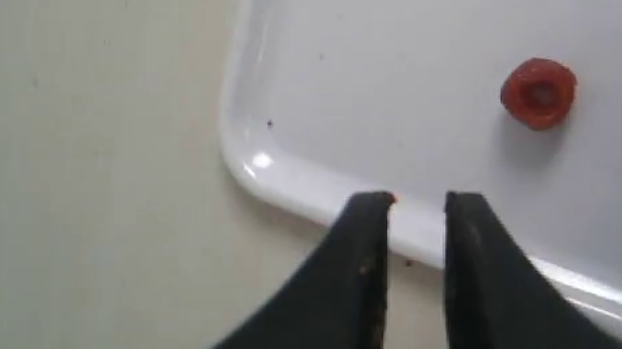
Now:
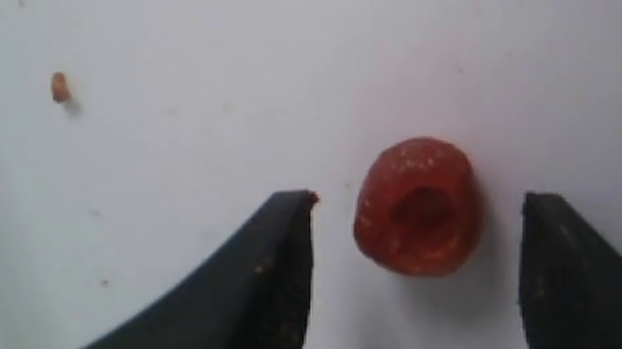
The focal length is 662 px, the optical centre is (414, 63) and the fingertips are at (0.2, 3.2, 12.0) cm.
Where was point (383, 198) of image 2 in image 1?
[524, 78]
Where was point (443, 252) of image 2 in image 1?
[541, 119]
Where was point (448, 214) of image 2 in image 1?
[552, 104]
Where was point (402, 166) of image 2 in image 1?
[542, 67]
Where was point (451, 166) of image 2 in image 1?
[567, 79]
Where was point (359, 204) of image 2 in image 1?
[508, 74]
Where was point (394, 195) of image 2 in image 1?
[530, 79]
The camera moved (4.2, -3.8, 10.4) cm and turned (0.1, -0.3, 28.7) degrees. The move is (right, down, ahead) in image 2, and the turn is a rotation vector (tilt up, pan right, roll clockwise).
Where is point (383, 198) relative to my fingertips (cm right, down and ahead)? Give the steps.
Match in image 1: (524, 78)
Lens distortion: small
Corrected for the turn = (524, 78) rotated by (-0.1, 0.3, -28.7) degrees = (521, 24)
Shift in y = 24 - 198 = -174 px
Pixels from centre = 24 - 63 = -39 px
Depth = (focal length * move down - pixels from centre * move ahead) / shift = (662 * (-3.8) - (-39) * 10.4) / (-174) = (-2515.6 - (-405.6)) / (-174) = -2110 / (-174) = 12.1 cm
Right of the camera = (x - centre x) * depth / focal length = (383 - 414) * 12.1 / 662 = -0.6 cm
Down from the camera = (y - centre y) * depth / focal length = (198 - 63) * 12.1 / 662 = 2.5 cm
Offset = (right, down, depth) - fingertips = (-0.6, 2.5, 12.1) - (0.2, 3.2, 12.0) = (-0.8, -0.7, 0.1) cm
Is that point where the fingertips would close? yes
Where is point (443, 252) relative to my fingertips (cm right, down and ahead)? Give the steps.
Match in image 1: (541, 119)
Lens distortion: small
Corrected for the turn = (541, 119) rotated by (-0.1, 0.3, -28.7) degrees = (556, 51)
Shift in y = 51 - 252 = -201 px
Pixels from centre = 51 - 63 = -12 px
Depth = (focal length * move down - pixels from centre * move ahead) / shift = (662 * (-3.8) - (-12) * 10.4) / (-201) = (-2515.6 - (-124.8)) / (-201) = -2390.8 / (-201) = 11.9 cm
Right of the camera = (x - centre x) * depth / focal length = (443 - 414) * 11.9 / 662 = 0.5 cm
Down from the camera = (y - centre y) * depth / focal length = (252 - 63) * 11.9 / 662 = 3.4 cm
Offset = (right, down, depth) - fingertips = (0.5, 3.4, 11.9) - (0.2, 3.2, 12.0) = (0.3, 0.2, -0.1) cm
Is that point where the fingertips would close? yes
